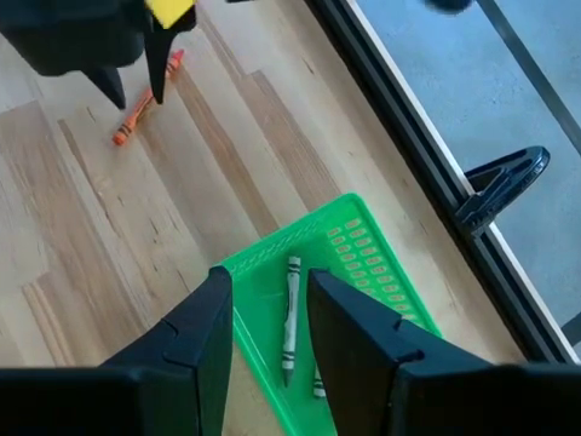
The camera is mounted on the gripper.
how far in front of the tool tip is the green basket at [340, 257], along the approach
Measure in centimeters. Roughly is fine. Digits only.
17
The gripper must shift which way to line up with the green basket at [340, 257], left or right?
right
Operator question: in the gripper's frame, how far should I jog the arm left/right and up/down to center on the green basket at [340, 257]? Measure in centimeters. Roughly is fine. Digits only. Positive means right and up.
7, -8
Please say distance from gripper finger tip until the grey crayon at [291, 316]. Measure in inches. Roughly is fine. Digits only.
7
